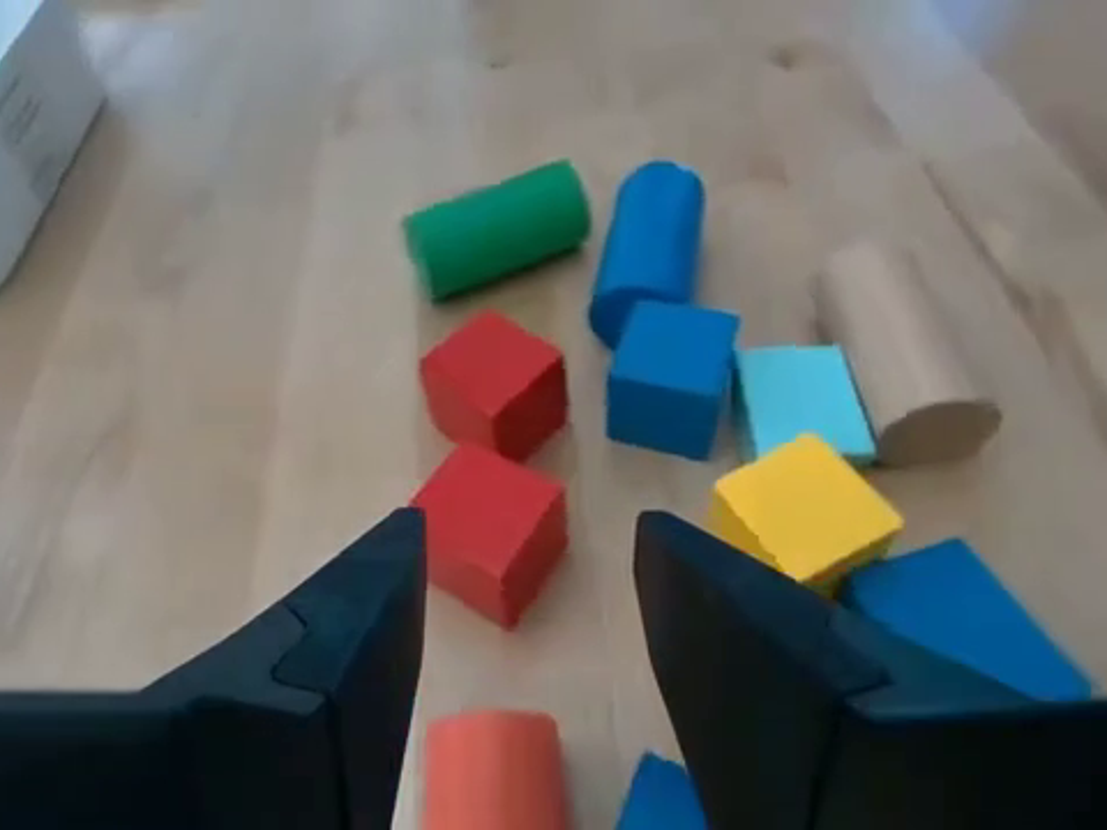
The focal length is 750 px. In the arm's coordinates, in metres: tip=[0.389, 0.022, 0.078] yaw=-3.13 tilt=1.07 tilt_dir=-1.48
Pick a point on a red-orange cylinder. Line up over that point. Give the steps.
Red-orange cylinder: at (492, 773)
Going straight down, the gripper lands at: (568, 741)
Gap right in the image ≈ -0.014 m
Gap up in the image ≈ -0.014 m
Image right, in the arm's axes = (cos(yaw), sin(yaw)) = (cos(-3.13), sin(-3.13)) = (-1.000, -0.012)
Image up, in the arm's axes = (-sin(yaw), cos(yaw)) = (0.012, -1.000)
Move = gap right × image right + gap up × image up = -0.014 × (-1.000, -0.012) + (-0.014) × (0.012, -1.000) = (0.014, 0.014) m
Goal = tip + move = (0.389, 0.022) + (0.014, 0.014) = (0.403, 0.036) m
Length of the move = √(0.014² + 0.014²) = 0.01980 m
Lined up already (within 0.02 m)? 0.01980 < 0.02, so yes
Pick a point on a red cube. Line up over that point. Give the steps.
Red cube: at (487, 531)
Going straight down, the gripper lands at: (568, 741)
Gap right in the image ≈ -0.014 m
Gap up in the image ≈ 0.038 m
Image right, in the arm's axes = (cos(yaw), sin(yaw)) = (cos(-3.13), sin(-3.13)) = (-1.000, -0.012)
Image up, in the arm's axes = (-sin(yaw), cos(yaw)) = (0.012, -1.000)
Move = gap right × image right + gap up × image up = -0.014 × (-1.000, -0.012) + 0.038 × (0.012, -1.000) = (0.014, -0.038) m
Goal = tip + move = (0.389, 0.022) + (0.014, -0.038) = (0.403, -0.016) m
Length of the move = √(0.014² + (-0.038)²) = 0.040 m
Lined up already (within 0.02 m)? 0.040 ≥ 0.02, so no
